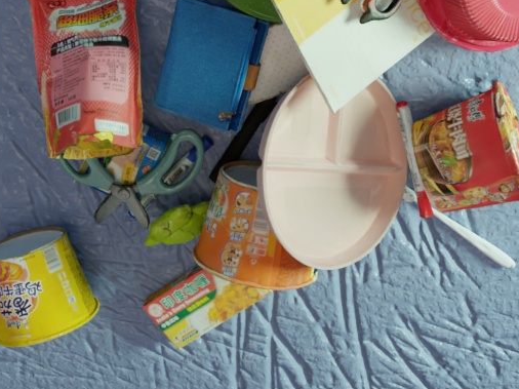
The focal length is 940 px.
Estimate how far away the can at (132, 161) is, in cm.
113.3
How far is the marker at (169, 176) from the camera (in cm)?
115.8
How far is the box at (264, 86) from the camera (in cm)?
107.0
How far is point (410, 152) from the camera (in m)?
1.09
